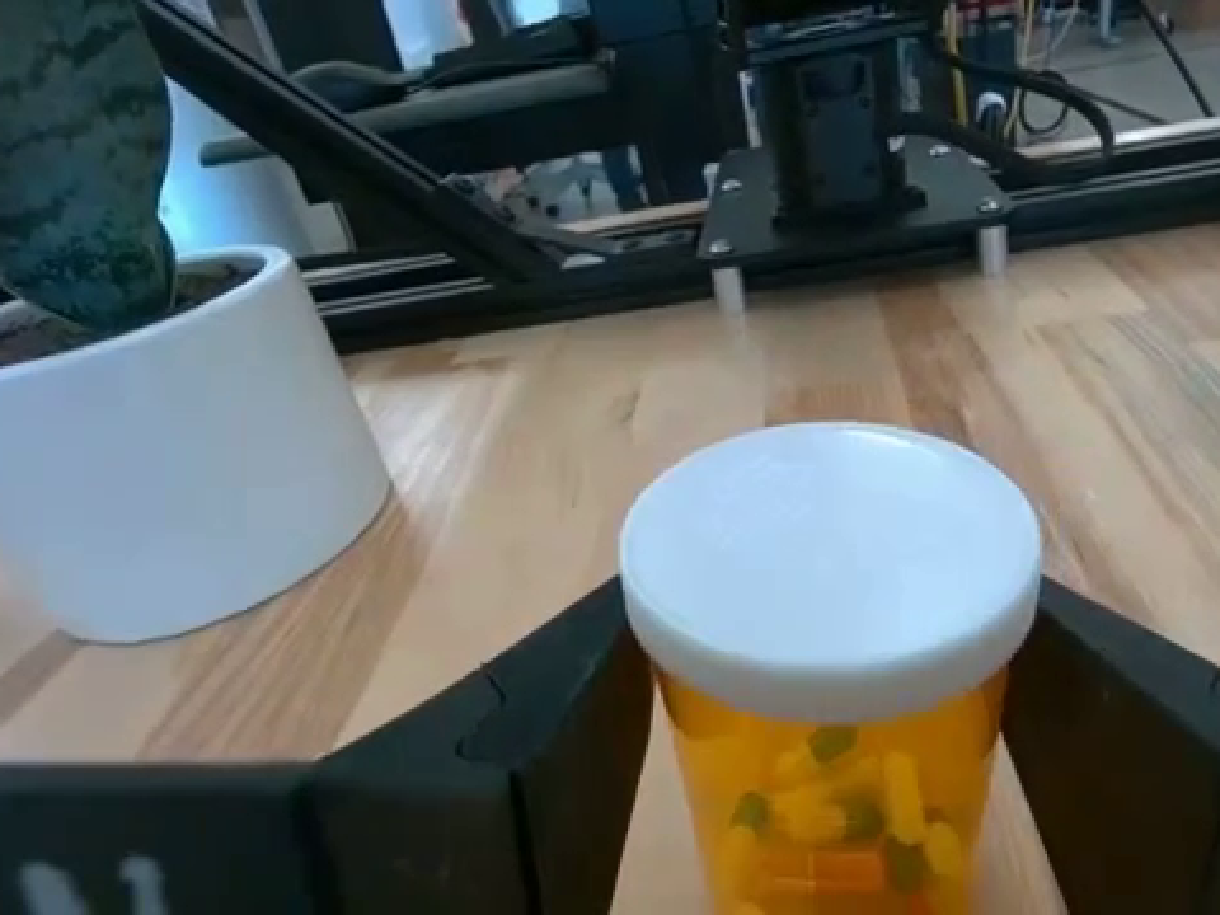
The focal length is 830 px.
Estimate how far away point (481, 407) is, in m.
0.303
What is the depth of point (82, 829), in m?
0.036
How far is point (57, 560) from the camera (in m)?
0.200
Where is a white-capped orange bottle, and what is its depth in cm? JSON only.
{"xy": [829, 682], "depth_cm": 7.3}
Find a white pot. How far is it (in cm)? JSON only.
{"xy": [138, 446], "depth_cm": 18.9}
